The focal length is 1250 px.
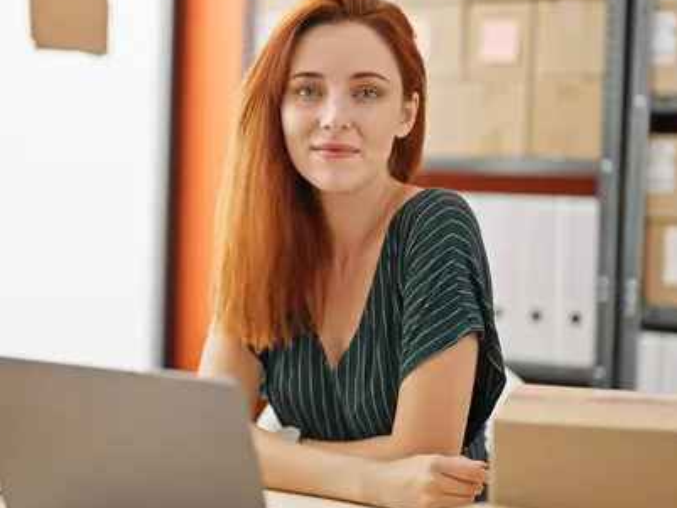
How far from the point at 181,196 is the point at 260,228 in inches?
88.8

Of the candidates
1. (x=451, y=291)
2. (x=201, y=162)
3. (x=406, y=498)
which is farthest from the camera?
(x=201, y=162)

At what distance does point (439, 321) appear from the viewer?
1693mm

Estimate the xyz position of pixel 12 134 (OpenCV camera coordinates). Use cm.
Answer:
(-90, -33, 343)

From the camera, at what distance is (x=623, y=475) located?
3.51ft

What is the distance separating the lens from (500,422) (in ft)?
3.59

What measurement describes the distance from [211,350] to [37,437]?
2.38 ft

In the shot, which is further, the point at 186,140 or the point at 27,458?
the point at 186,140

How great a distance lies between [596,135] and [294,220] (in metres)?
1.54

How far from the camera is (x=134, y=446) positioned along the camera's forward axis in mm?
1089

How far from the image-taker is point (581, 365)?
128 inches

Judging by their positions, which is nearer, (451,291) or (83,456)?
(83,456)

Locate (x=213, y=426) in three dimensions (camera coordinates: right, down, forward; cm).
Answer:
(-10, 14, 103)

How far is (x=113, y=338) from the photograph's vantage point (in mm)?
3936

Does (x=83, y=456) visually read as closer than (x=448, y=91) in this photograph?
Yes

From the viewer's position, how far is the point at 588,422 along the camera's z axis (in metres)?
1.08

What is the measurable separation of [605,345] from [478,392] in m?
1.51

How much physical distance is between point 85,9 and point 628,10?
1762 millimetres

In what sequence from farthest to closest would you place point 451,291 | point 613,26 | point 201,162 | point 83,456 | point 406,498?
point 201,162, point 613,26, point 451,291, point 406,498, point 83,456

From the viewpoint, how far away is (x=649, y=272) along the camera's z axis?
3.23 meters

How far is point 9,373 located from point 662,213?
233cm

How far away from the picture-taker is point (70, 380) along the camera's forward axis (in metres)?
1.11

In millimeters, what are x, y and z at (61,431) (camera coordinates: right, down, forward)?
(-253, 162, 1137)
